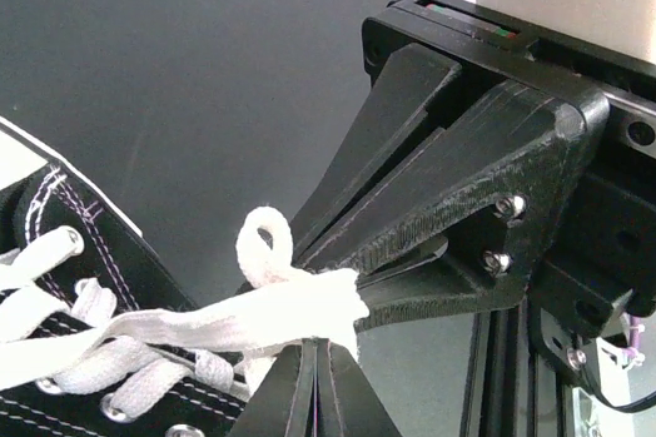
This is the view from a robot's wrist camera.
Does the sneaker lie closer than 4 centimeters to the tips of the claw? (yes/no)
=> no
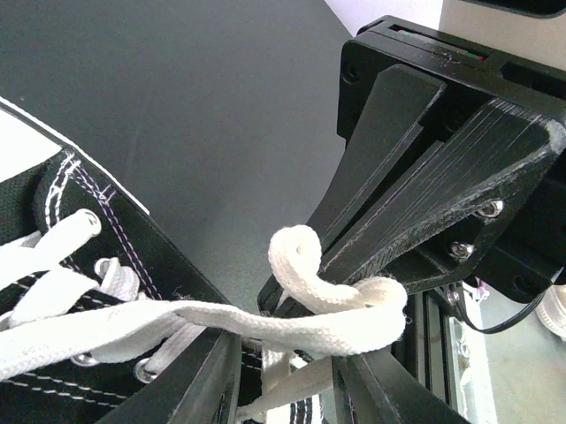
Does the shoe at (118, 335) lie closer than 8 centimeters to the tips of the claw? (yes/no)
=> yes
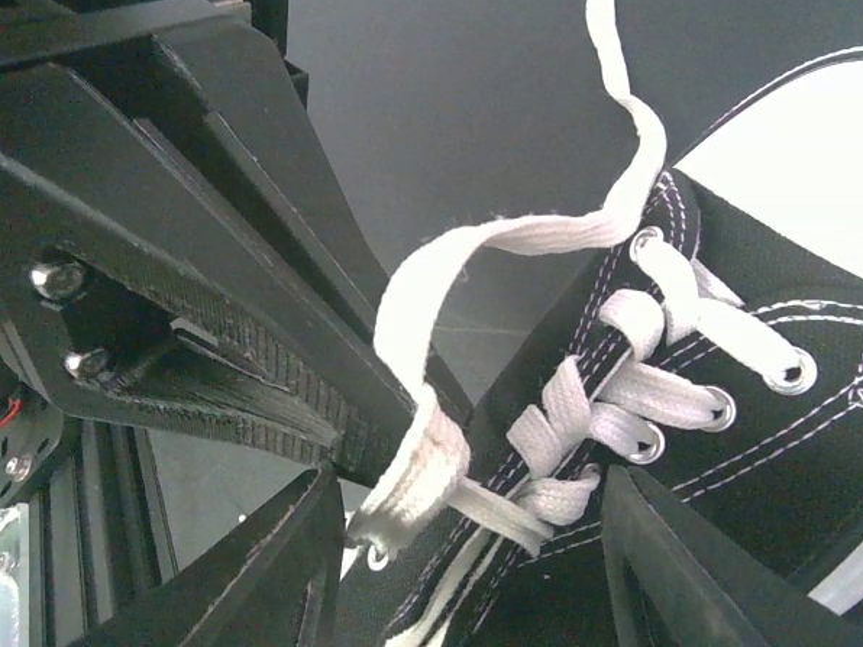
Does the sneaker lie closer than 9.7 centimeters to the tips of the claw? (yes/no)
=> yes
